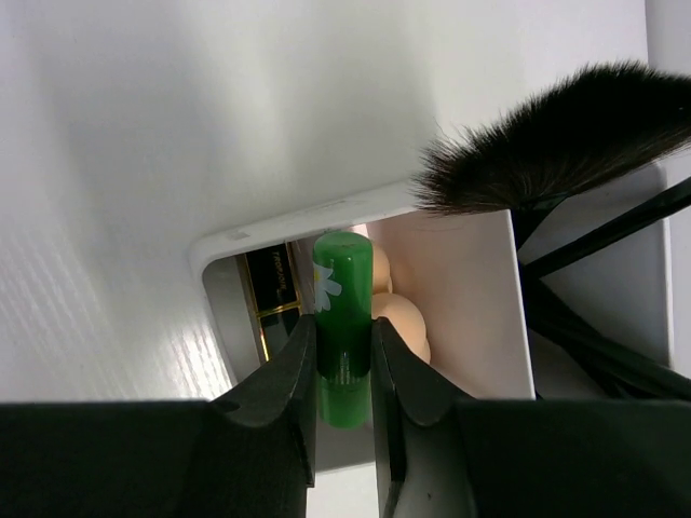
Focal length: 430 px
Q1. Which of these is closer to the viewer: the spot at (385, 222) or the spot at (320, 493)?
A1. spot at (385, 222)

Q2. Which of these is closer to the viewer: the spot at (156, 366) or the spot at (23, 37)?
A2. spot at (23, 37)

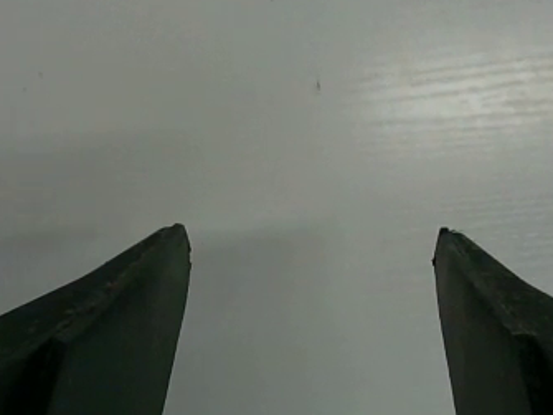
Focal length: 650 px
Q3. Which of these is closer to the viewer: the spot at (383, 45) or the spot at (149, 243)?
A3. spot at (149, 243)

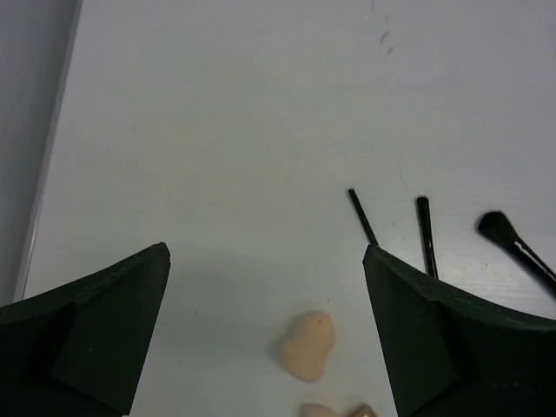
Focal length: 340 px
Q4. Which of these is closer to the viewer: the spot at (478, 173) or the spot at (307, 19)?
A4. spot at (478, 173)

